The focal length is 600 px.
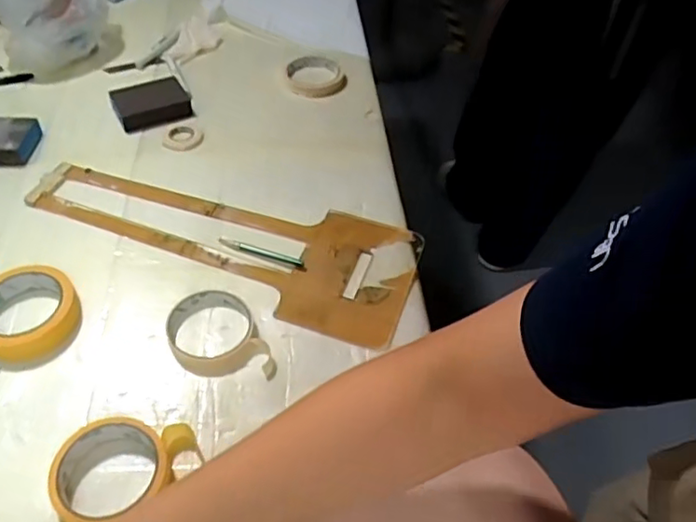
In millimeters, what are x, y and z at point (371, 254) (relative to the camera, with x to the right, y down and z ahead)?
(26, -8, 673)

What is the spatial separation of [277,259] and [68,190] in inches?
11.13

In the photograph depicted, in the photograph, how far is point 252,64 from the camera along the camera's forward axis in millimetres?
891

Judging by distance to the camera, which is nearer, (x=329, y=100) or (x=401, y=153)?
(x=329, y=100)

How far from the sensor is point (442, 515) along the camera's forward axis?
1.310ft

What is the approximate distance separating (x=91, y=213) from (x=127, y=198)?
1.97 inches

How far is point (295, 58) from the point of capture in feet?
2.94

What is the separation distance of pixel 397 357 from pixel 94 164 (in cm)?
55.7

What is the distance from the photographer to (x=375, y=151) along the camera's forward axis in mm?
800

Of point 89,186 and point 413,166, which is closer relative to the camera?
point 89,186

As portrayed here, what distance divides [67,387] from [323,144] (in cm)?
43.8

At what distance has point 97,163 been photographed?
750 mm

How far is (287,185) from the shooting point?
739 millimetres

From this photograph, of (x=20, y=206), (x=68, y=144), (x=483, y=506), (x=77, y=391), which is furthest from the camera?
(x=68, y=144)

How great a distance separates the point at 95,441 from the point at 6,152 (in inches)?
17.01

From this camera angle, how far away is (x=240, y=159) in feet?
2.46

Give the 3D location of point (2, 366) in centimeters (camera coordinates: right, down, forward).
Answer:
(-32.7, 10.0, 55.5)

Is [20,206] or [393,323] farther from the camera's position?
[20,206]

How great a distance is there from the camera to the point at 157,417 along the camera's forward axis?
533 millimetres

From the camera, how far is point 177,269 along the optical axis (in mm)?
650

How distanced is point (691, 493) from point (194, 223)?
0.57m

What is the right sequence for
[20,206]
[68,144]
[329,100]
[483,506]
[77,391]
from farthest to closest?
1. [329,100]
2. [68,144]
3. [20,206]
4. [77,391]
5. [483,506]

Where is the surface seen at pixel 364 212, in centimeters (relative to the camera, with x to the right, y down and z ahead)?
(2.0, -5.8, 72.0)
